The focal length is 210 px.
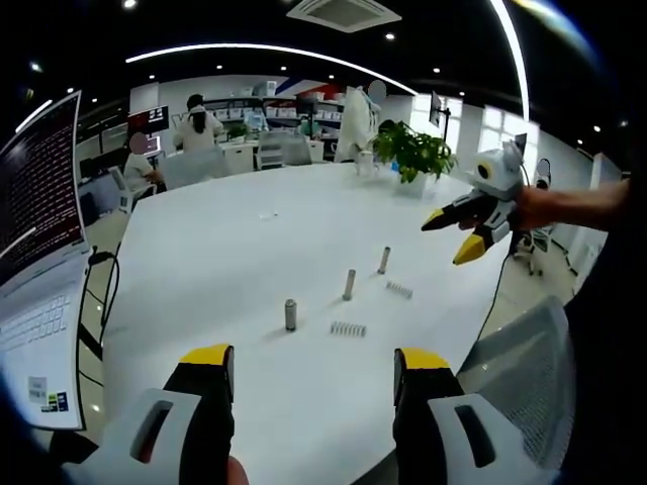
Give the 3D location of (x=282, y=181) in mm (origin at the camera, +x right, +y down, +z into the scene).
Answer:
(-164, -324, 940)

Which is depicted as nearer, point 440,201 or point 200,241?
point 200,241

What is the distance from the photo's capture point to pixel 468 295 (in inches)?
14.50

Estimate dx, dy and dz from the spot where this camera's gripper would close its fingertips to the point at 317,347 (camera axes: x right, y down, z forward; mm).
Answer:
(-4, 74, 161)

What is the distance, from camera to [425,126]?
4.577 m

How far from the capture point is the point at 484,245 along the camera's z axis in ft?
0.682

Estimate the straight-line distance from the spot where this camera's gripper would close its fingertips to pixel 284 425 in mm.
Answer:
157

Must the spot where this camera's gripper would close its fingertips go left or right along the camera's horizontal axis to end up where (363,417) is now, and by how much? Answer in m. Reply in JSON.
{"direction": "right", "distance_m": 0.049}

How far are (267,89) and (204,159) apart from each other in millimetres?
5017

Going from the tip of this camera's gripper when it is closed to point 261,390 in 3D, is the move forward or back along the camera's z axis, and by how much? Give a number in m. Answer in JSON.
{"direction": "forward", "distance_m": 0.100}

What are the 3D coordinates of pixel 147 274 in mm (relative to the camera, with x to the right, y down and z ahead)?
(-379, 50, 362)

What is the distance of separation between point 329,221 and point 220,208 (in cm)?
36.5

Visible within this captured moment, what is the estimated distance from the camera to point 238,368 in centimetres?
23.7

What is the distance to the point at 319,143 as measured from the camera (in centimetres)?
324.9

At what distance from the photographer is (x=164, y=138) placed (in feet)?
12.956

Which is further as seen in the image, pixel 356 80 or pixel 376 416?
pixel 356 80

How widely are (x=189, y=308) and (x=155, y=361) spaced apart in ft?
0.378

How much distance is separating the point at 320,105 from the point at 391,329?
5.994 m

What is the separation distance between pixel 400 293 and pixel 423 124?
242.73 inches

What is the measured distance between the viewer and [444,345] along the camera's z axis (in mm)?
274

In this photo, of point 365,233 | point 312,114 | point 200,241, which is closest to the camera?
point 200,241

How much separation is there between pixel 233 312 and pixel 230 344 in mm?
60

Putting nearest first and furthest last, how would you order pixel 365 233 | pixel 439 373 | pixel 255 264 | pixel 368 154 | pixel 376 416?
pixel 439 373
pixel 376 416
pixel 255 264
pixel 365 233
pixel 368 154

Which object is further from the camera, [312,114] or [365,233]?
[312,114]

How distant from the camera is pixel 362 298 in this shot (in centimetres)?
36.2

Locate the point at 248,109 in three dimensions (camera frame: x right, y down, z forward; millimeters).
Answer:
(-1832, -3724, 4496)

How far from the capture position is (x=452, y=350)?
0.265m
